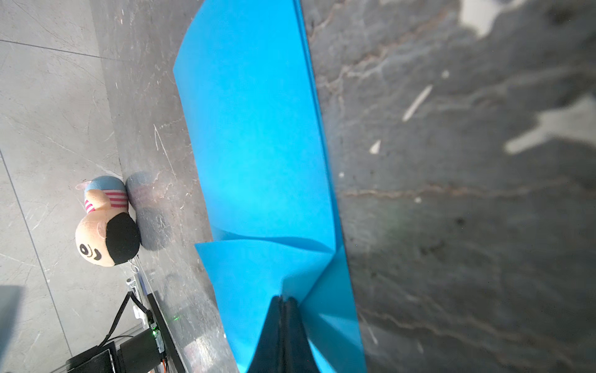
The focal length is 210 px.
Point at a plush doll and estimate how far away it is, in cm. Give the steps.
Position in the image: (106, 235)
Opposite edges: (89, 181), (115, 264)
Size in the image = √((115 - 89)² + (264 - 181)²) = 87 px
Real size ≈ 16.2 cm
Depth = focal length × real size / size in the image = 210 × 16.2 / 87 = 39.1 cm
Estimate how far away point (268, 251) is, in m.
0.099
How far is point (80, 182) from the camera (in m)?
0.499
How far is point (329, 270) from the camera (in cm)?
7.5
